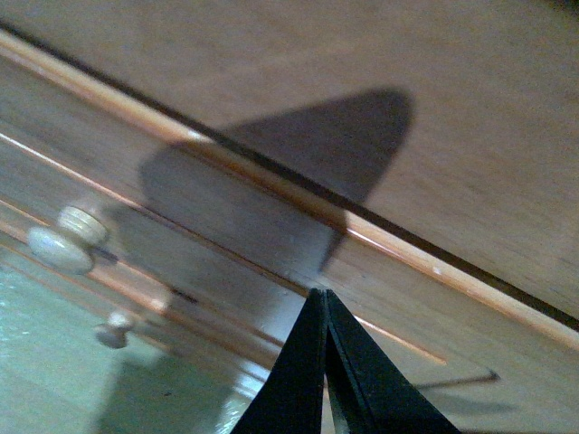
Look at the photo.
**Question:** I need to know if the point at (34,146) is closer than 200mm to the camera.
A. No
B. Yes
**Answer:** B

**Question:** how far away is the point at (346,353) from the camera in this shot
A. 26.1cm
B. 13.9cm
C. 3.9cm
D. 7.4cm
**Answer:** D

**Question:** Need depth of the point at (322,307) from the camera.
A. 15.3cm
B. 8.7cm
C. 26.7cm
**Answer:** B

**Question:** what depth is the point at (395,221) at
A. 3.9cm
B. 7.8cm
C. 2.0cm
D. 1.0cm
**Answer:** B

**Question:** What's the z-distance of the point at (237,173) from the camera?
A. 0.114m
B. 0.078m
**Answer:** B

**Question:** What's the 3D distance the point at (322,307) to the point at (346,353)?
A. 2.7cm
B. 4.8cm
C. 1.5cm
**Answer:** C

